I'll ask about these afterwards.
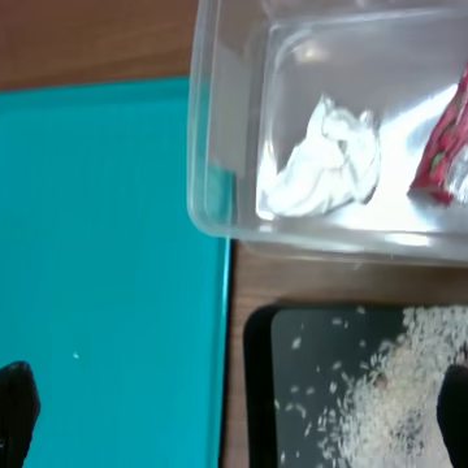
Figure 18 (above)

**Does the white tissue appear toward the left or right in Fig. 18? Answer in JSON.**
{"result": "right"}

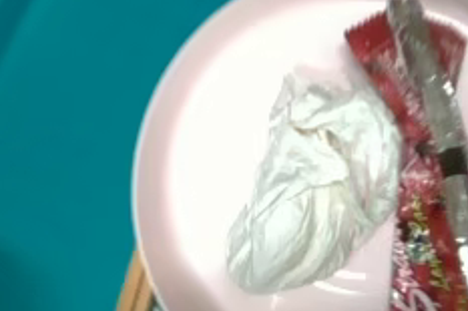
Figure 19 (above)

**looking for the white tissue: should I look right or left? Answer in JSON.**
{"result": "right"}

